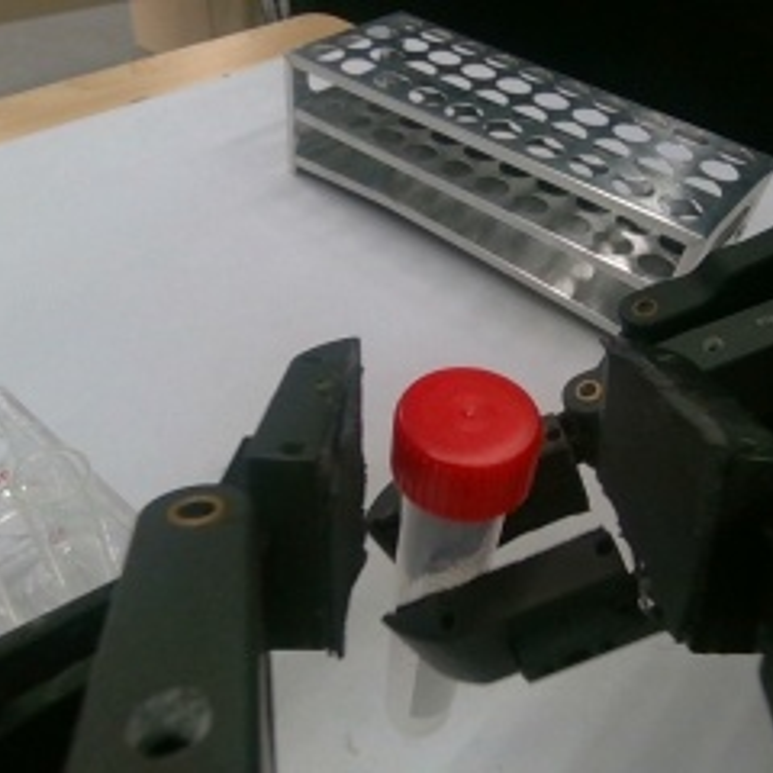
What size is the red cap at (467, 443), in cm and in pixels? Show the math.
Physical span ≈ 2.3 cm
Endpoints: (467, 368), (467, 520)
Apparent span = 520 - 368 = 152 px
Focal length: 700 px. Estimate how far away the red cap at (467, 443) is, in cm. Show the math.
Distance from the camera = focal length · physical span / apparent span = 700 · 2.3 / 152 = 10.6 cm
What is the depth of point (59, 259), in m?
0.350
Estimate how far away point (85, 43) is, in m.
2.044
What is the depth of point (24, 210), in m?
0.374
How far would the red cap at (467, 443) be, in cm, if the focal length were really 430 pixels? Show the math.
Distance from the camera = focal length · physical span / apparent span = 430 · 2.3 / 152 = 6.5 cm
